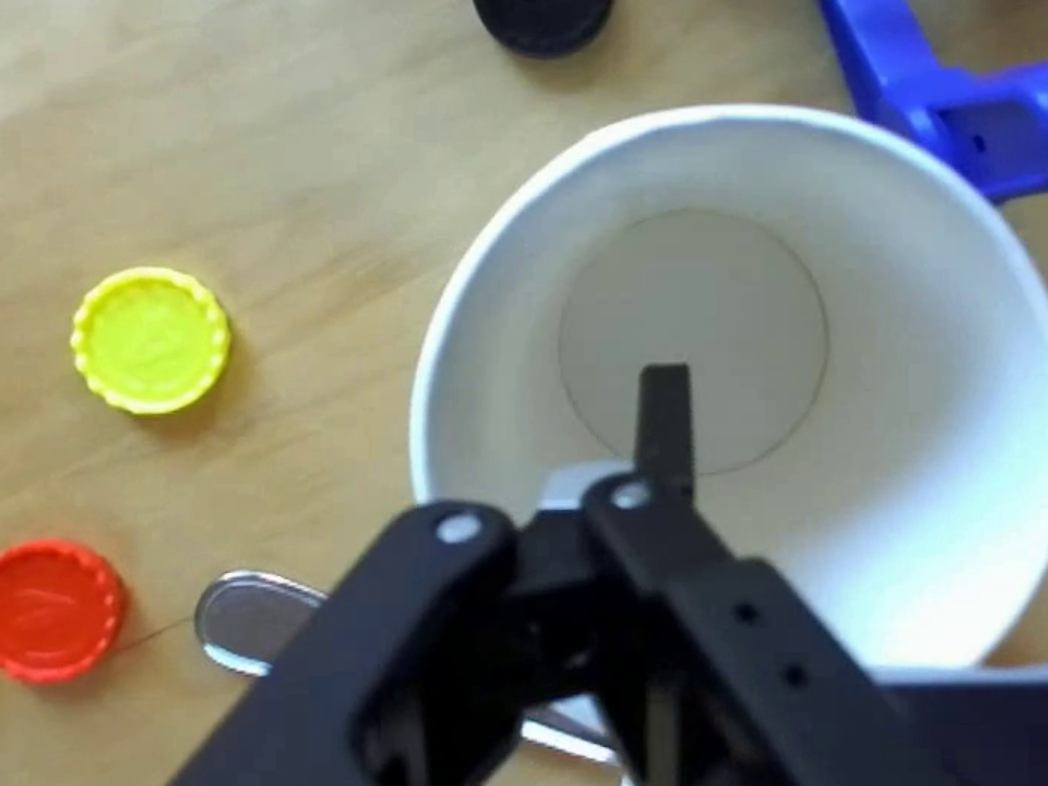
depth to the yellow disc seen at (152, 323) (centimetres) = 24.2
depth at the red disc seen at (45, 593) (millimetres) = 244
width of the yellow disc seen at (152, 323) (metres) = 0.033
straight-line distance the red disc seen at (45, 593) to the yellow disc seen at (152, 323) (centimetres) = 6.5
